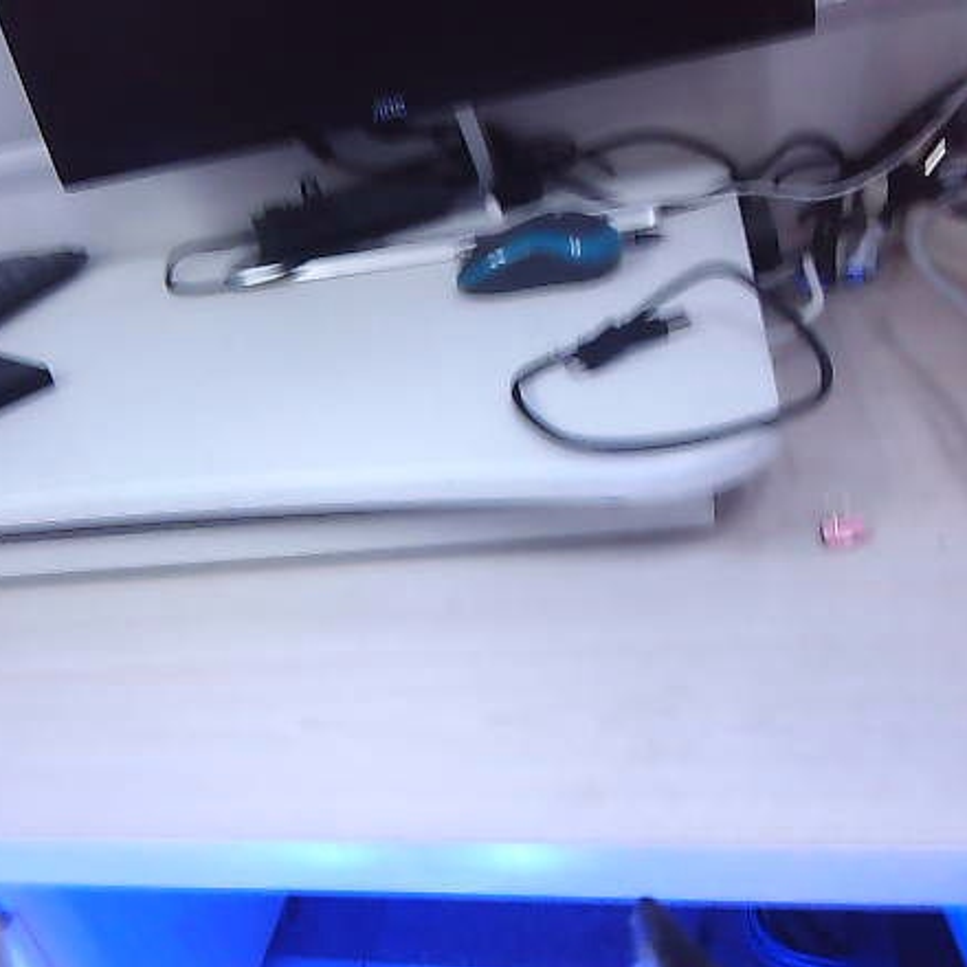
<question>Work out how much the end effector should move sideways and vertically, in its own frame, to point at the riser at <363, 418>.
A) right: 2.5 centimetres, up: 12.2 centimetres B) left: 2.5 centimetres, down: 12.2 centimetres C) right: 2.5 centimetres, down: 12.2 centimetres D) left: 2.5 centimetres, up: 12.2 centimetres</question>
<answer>B)</answer>
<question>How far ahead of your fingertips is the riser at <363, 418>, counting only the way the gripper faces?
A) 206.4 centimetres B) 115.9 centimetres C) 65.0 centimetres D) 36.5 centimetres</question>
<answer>D)</answer>
